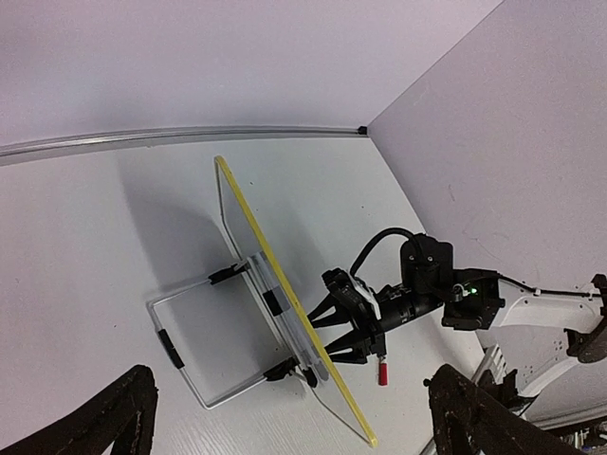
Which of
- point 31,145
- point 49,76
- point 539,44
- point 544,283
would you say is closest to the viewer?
point 49,76

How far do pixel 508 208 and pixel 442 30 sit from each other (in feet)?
1.483

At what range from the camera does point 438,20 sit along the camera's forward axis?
1.833 feet

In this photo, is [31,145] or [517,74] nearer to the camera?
[31,145]

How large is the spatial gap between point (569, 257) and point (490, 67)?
49.5 centimetres

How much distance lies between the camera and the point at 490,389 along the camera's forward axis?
59.9 centimetres

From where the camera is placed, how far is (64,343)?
0.290m

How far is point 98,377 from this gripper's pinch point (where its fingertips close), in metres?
0.330

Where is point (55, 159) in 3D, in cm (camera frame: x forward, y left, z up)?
(37.9, 35.2, 9.1)

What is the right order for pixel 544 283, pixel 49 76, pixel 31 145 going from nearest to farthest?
pixel 49 76 → pixel 31 145 → pixel 544 283

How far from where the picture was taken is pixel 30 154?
36.5 cm

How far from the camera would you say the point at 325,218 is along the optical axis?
630mm

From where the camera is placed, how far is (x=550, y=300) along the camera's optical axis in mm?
346

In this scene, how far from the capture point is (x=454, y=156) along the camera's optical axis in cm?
75.6

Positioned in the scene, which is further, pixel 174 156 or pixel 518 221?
pixel 518 221

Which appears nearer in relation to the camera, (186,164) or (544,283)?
(186,164)

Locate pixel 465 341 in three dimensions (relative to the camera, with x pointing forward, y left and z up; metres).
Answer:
(0.703, -0.430, -0.304)

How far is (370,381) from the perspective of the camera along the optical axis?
498mm

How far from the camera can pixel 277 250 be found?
52.7cm

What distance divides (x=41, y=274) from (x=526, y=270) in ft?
3.140

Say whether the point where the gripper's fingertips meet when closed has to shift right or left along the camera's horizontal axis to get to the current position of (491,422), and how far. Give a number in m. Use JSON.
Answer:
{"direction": "right", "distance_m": 0.047}

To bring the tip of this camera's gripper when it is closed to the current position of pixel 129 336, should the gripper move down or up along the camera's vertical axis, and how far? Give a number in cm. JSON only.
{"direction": "down", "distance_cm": 8.7}

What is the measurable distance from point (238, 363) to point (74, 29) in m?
0.474

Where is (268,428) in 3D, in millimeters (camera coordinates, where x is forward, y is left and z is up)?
(373, 35, -279)

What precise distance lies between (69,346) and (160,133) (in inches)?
14.89

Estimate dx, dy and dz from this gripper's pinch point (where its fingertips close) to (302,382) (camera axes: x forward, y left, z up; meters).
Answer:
(0.341, -0.010, -0.184)

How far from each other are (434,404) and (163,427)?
1.144ft
